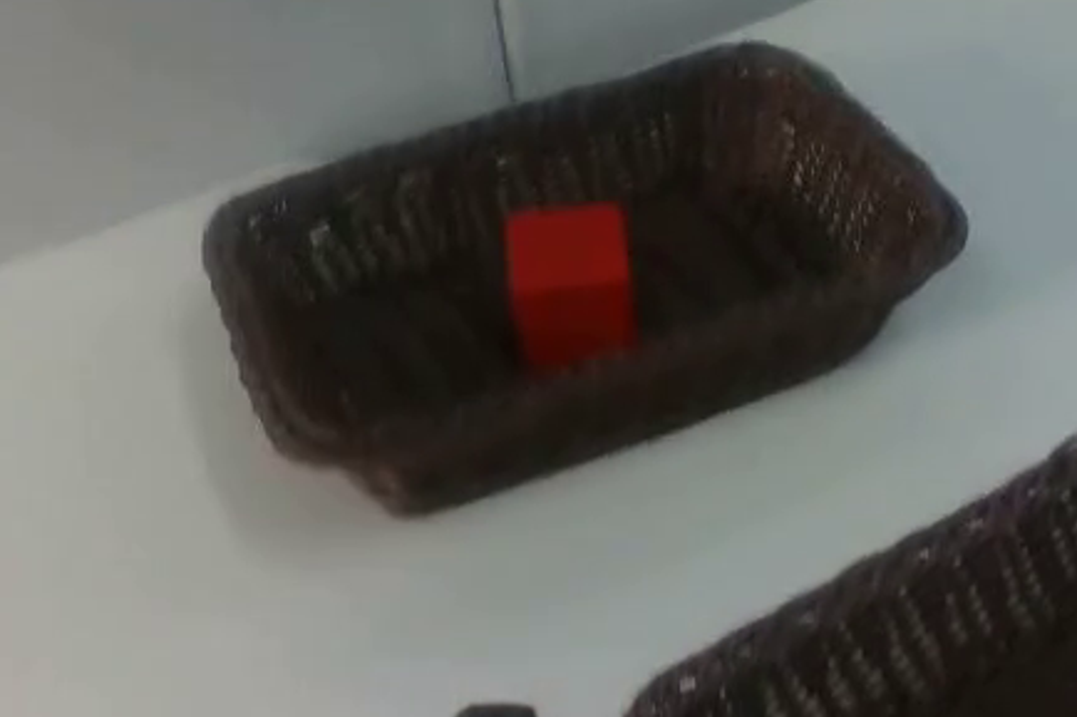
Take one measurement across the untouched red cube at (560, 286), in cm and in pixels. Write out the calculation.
Real size ≈ 4.9 cm
Endpoints: (509, 292), (630, 280)
Size in pixels = √((630 − 509)² + (292 − 280)²) = 122 px
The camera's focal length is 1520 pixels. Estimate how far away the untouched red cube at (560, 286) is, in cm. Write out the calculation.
Depth = focal length × real size ÷ size in pixels = 1520 × 4.9 ÷ 122 = 61.0 cm
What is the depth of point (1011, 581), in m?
0.51
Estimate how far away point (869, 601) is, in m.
0.48
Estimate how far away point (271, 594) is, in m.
0.60
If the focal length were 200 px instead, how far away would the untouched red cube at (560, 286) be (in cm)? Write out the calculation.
Depth = focal length × real size ÷ size in pixels = 200 × 4.9 ÷ 122 = 8.0 cm
